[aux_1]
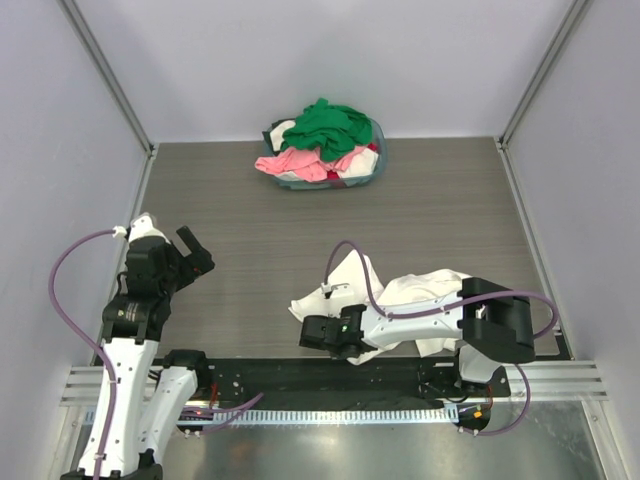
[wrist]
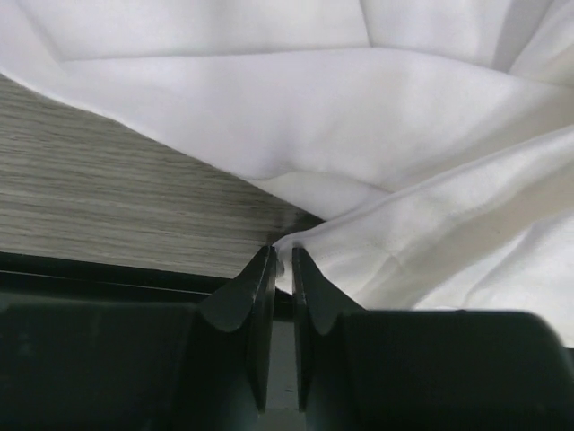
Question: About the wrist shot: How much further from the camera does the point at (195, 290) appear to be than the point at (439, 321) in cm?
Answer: Depth difference is 12.6 centimeters.

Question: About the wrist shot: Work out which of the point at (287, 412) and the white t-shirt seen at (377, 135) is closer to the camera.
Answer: Looks like the white t-shirt seen at (377, 135).

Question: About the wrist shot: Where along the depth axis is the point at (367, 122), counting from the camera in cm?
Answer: Its depth is about 11.8 centimeters.

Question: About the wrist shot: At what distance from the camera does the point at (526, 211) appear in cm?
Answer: Roughly 11.6 centimeters.

